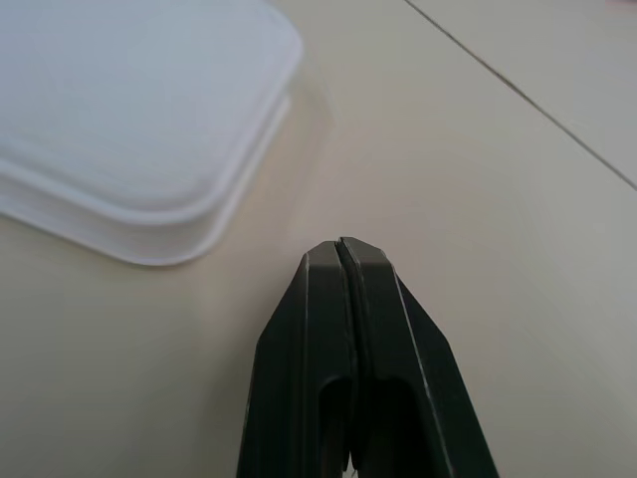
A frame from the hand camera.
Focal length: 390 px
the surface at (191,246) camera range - 0.092 m
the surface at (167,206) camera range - 0.088 m
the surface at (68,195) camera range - 0.084 m
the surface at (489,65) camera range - 0.211 m
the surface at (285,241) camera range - 0.107 m
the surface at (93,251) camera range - 0.087 m
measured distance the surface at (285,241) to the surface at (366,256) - 0.036 m
